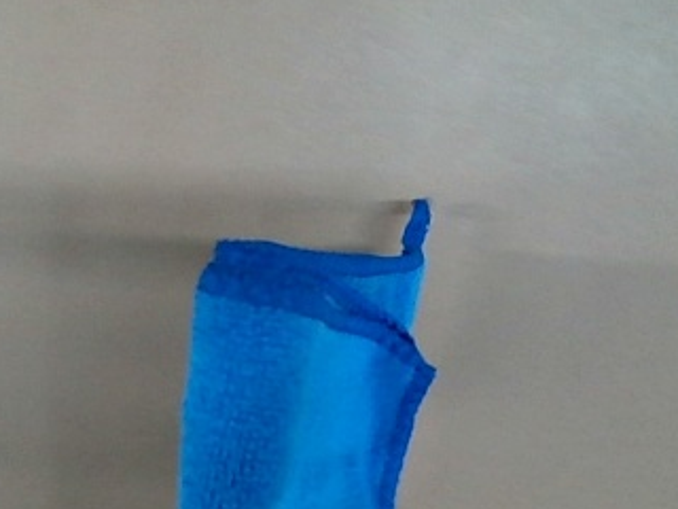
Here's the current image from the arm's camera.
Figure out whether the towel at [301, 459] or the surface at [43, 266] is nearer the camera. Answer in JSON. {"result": "towel at [301, 459]"}
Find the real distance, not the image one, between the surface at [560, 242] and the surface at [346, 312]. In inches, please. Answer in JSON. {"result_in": 7}
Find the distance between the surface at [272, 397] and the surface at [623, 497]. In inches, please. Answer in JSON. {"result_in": 9}
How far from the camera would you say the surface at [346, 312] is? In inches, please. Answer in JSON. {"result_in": 7}
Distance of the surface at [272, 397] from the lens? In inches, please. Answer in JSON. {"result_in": 6}
